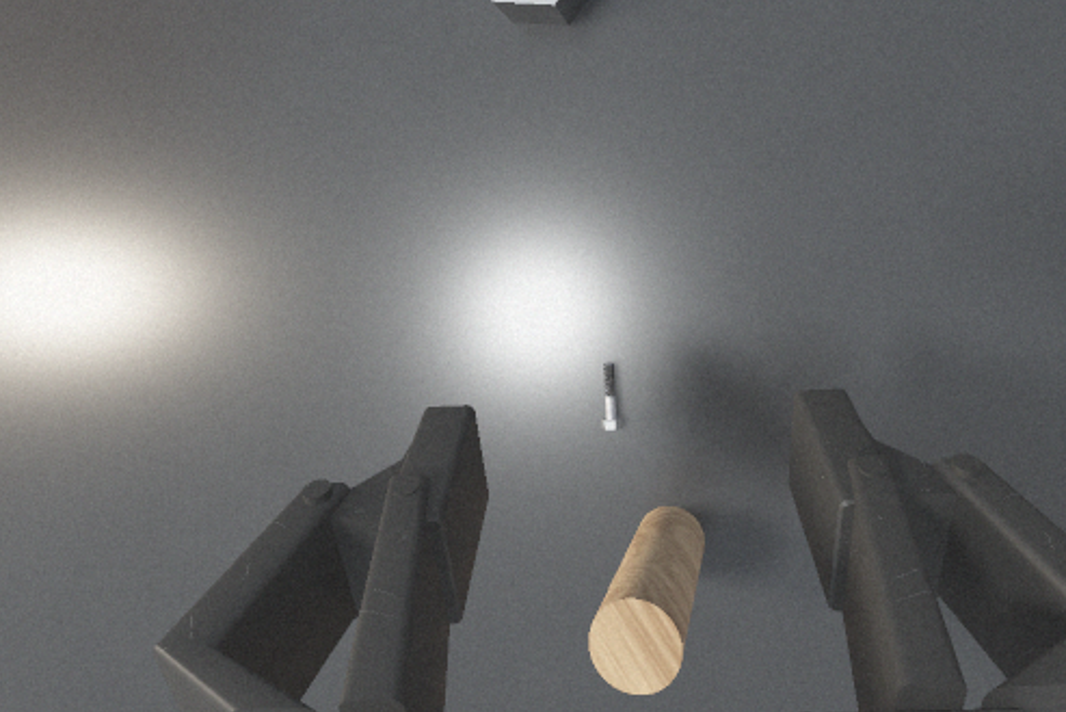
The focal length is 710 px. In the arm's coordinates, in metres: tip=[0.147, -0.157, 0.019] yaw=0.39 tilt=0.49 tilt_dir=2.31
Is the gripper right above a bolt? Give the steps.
Bolt: at (610, 401)
Going straight down, the gripper lands at: (686, 376)
Offset right in the image ≈ -0.027 m
Offset up in the image ≈ -0.007 m
Image right, in the arm's axes = (cos(yaw), sin(yaw)) = (cos(0.39), sin(0.39)) = (0.925, 0.380)
Image up, in the arm's axes = (-sin(yaw), cos(yaw)) = (-0.380, 0.925)
Move = offset right * image right + offset up * image up = -0.027 * (0.925, 0.380) + (-0.007) * (-0.380, 0.925) = (-0.022, -0.017) m
Target = tip + move = (0.147, -0.157) + (-0.022, -0.017) = (0.125, -0.174) m
Length of the move = sqrt((-0.022)^2 + (-0.017)^2) = 0.028 m
Lined up (within 0.02 m)? 0.028 >= 0.02, so no
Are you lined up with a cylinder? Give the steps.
Cylinder: at (649, 604)
Going straight down, the gripper lands at: (686, 376)
Offset right in the image ≈ -0.005 m
Offset up in the image ≈ -0.046 m
Image right, in the arm's axes = (cos(yaw), sin(yaw)) = (cos(0.39), sin(0.39)) = (0.925, 0.380)
Image up, in the arm's axes = (-sin(yaw), cos(yaw)) = (-0.380, 0.925)
Move = offset right * image right + offset up * image up = -0.005 * (0.925, 0.380) + (-0.046) * (-0.380, 0.925) = (0.013, -0.044) m
Target = tip + move = (0.147, -0.157) + (0.013, -0.044) = (0.160, -0.201) m
Length of the move = sqrt(0.013^2 + (-0.044)^2) = 0.046 m
Lined up (within 0.02 m)? 0.046 >= 0.02, so no
